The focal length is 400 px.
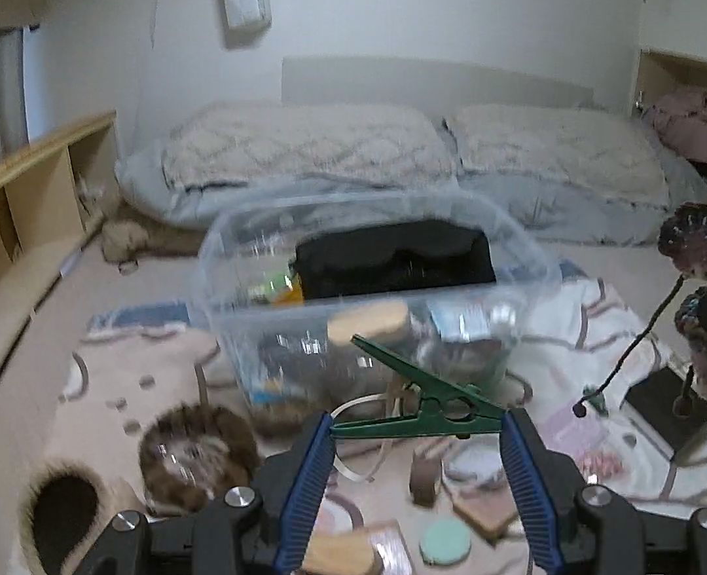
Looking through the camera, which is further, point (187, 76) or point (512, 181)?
point (187, 76)

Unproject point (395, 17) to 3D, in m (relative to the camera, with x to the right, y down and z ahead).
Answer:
(0.099, -0.864, 1.071)

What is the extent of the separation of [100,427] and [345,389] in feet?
1.123

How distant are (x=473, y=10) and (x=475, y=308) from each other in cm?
119.0

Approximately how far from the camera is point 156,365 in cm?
54.8

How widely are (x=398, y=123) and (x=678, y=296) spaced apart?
0.792 metres

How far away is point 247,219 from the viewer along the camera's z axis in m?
0.540

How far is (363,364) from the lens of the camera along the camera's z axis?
41.8cm

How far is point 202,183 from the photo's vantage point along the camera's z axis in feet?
2.714

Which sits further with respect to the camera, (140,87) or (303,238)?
(140,87)

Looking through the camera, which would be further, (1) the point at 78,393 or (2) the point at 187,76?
(2) the point at 187,76

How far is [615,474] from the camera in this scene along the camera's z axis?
0.360 metres

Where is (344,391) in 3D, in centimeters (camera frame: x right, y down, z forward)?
(-1.2, 11.4, 43.5)

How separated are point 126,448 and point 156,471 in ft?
0.323

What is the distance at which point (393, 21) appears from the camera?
1078 millimetres

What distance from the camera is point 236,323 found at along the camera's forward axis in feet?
1.105

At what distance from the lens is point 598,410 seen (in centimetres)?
45.0

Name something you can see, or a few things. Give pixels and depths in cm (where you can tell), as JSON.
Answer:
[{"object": "mint disc", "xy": [446, 543], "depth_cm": 31.5}, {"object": "hard green plastic clothespin", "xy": [425, 403], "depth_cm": 11.9}, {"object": "clear plastic bin", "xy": [379, 262]}]
